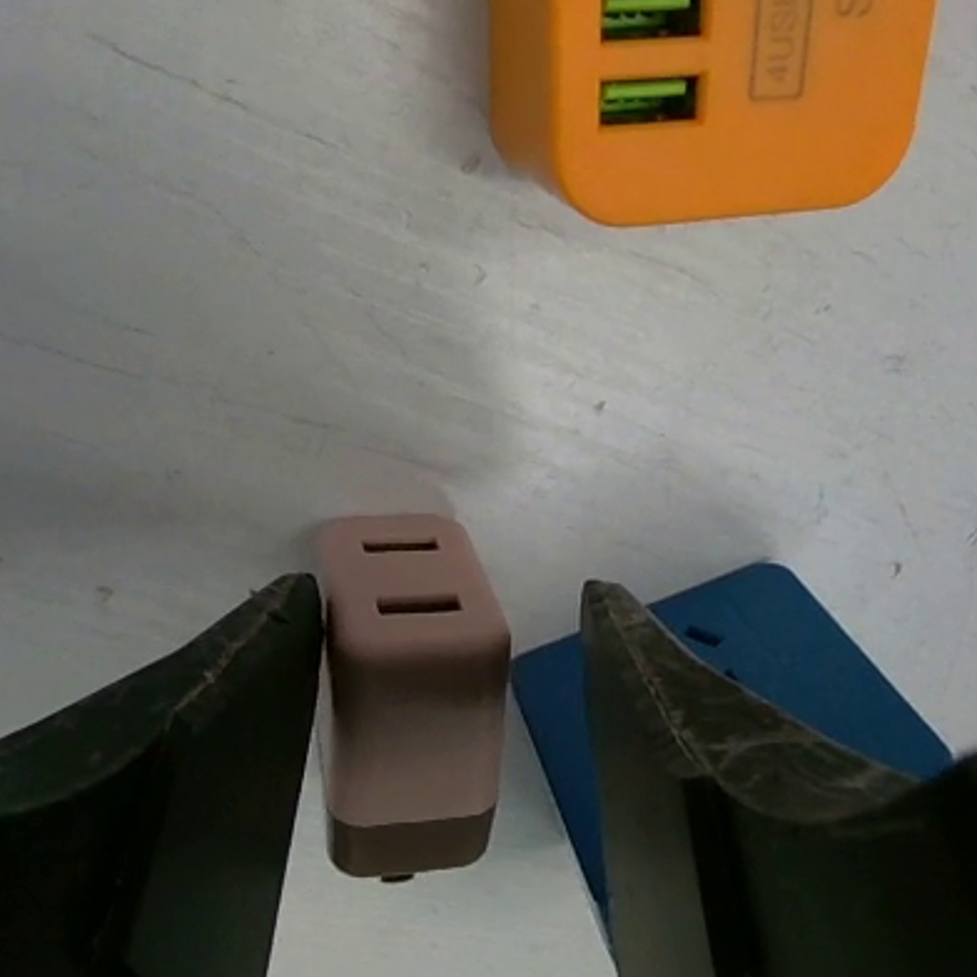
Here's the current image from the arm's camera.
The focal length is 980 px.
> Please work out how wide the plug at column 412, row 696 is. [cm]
Maybe 2.6 cm.
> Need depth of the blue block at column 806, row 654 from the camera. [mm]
Maybe 170 mm.
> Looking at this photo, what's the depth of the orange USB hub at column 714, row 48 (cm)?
11.4 cm, roughly.
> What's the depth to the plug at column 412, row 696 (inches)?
Estimated at 5.5 in.
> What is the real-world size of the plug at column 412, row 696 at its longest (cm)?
I'd say 5.8 cm.
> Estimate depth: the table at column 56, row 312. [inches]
I'd estimate 5.6 in.
